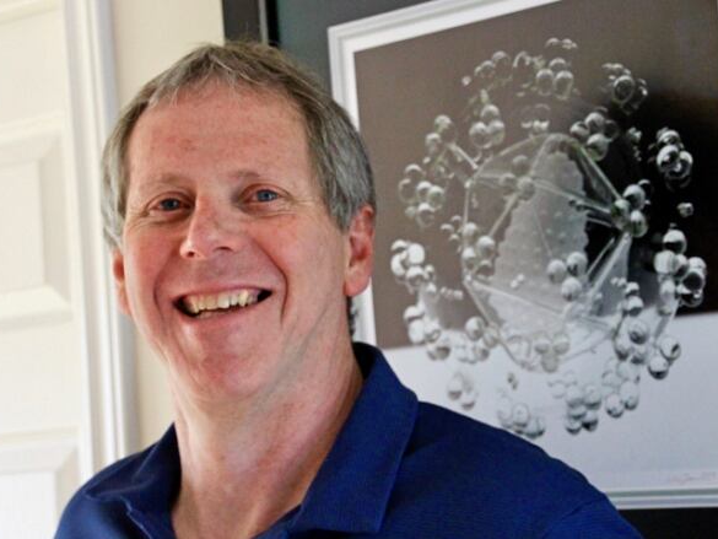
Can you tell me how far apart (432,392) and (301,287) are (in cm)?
34

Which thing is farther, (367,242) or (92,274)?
(92,274)

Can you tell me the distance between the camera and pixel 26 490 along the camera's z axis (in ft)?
6.02

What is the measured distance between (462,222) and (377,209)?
11cm

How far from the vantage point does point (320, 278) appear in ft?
3.93

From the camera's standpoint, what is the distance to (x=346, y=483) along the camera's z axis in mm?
1129

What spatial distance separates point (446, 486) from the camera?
3.63 feet

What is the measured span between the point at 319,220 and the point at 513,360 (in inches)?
12.6

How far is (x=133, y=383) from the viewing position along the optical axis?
1.71 m

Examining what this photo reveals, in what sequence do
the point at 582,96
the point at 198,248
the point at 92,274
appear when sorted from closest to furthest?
the point at 198,248 < the point at 582,96 < the point at 92,274

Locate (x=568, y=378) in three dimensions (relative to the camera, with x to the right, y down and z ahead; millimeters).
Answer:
(214, 111, 1374)

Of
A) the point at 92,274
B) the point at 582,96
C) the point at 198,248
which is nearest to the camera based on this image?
the point at 198,248

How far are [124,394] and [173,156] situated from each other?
586 millimetres

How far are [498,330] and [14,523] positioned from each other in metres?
0.80

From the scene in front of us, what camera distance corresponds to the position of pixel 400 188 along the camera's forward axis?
1.49 metres

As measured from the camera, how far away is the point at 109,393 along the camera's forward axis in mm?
1716

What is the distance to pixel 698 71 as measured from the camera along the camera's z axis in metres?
1.29

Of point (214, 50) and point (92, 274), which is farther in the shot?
point (92, 274)

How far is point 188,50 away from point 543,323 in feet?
1.96

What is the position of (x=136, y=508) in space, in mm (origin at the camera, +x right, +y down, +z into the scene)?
(-210, 226, 1277)

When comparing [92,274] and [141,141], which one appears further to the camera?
[92,274]

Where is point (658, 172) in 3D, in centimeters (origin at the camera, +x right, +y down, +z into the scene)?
(29, -9, 132)

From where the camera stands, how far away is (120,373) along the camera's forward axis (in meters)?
1.71
